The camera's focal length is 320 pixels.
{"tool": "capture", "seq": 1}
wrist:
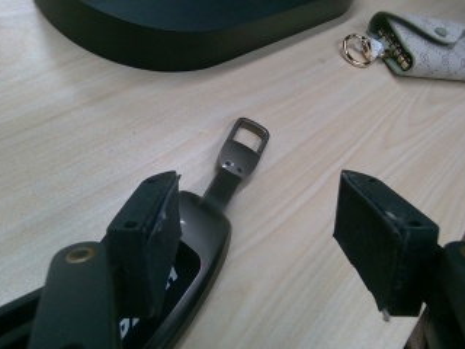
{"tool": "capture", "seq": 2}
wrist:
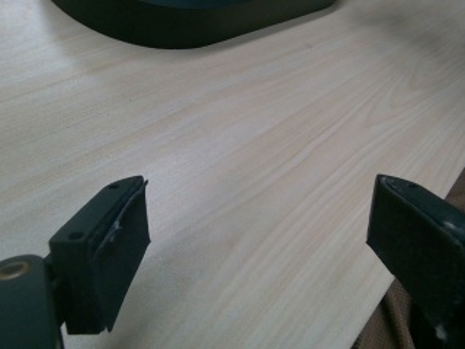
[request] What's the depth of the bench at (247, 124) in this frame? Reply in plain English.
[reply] Its depth is about 19.2 cm.
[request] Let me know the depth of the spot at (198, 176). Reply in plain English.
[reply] The depth is 16.3 cm.
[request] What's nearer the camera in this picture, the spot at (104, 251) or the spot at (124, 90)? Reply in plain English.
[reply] The spot at (104, 251) is nearer the lens.
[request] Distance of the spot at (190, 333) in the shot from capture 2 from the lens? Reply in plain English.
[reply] 12.6 cm or so.
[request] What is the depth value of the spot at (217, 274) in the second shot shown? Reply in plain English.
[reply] Around 14.1 cm.
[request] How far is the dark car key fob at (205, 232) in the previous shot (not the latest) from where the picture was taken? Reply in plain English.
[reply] Around 12.9 cm.
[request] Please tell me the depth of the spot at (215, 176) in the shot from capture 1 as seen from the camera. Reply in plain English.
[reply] That's 15.4 cm.
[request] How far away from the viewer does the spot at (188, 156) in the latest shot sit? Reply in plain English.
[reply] Maybe 16.7 cm.
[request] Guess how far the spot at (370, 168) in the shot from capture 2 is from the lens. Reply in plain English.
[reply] I'd say 20.7 cm.
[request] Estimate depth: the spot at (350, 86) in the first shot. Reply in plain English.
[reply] Looks like 23.9 cm.
